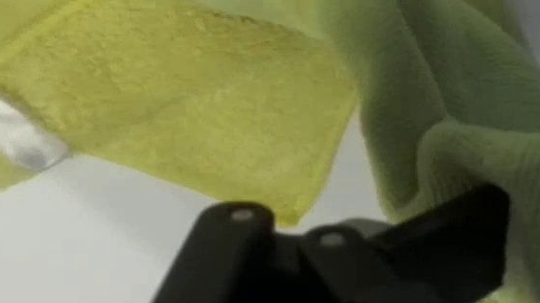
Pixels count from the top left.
> Going by depth from the camera, is the spot at (515,264) the nearer one relative to the spot at (385,102)?
A) No
B) Yes
B)
> Looking at this photo, what's the depth of the spot at (151,108)?
A) 27.8 centimeters
B) 12.9 centimeters
A)
> By what amount is the spot at (192,175) deeper than the spot at (359,302)?
A) 7.7 centimeters
B) 12.6 centimeters
C) 20.5 centimeters
D) 4.8 centimeters
C)
> Is the spot at (415,34) farther from the camera than the spot at (474,167), or is it the other way around?
A) the spot at (474,167)
B) the spot at (415,34)
B)
> How far do you reckon the spot at (385,102) is from the spot at (192,175)?
A) 32.8 centimeters
B) 15.0 centimeters
B)
